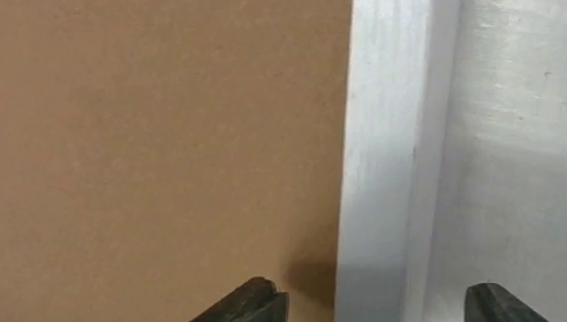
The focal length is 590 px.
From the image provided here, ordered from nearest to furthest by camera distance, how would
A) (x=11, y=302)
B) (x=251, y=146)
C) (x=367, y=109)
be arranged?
(x=367, y=109)
(x=251, y=146)
(x=11, y=302)

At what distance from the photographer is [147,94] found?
16.4 cm

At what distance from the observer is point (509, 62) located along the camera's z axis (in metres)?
0.136

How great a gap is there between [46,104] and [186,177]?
49mm

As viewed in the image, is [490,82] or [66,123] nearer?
[490,82]

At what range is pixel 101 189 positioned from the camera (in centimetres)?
18.2

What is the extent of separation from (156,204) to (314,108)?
0.192 ft

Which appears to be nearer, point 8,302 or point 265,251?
point 265,251

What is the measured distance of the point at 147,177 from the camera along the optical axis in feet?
0.565

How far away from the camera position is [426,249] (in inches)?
6.06

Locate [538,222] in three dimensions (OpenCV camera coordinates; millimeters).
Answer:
(65, 16, 141)

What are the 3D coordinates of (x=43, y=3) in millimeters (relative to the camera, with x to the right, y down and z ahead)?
(-63, -41, 173)

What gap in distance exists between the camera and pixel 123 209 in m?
0.180

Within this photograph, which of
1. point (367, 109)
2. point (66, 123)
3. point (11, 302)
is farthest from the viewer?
point (11, 302)

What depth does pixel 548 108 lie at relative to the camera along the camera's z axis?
13.4 cm

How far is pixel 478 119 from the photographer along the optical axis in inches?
5.61

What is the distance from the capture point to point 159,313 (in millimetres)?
185

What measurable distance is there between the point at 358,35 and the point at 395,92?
1.4 centimetres

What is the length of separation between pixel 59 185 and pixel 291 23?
0.307 feet

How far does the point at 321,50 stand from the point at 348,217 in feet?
0.131

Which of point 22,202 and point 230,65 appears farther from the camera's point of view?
point 22,202

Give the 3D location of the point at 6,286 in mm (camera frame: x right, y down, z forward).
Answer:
(-95, 44, 217)

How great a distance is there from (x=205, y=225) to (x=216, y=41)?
5.0 centimetres
